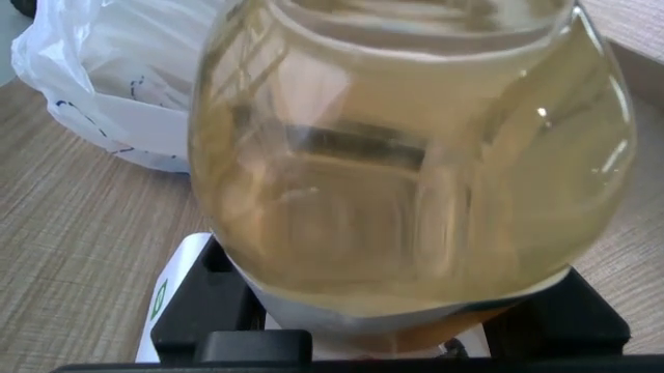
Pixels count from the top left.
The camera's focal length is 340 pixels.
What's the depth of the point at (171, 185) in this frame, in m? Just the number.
0.231

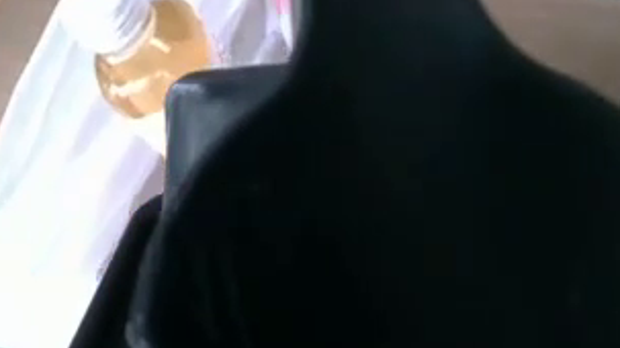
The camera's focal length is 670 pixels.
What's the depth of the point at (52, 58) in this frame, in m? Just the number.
0.438

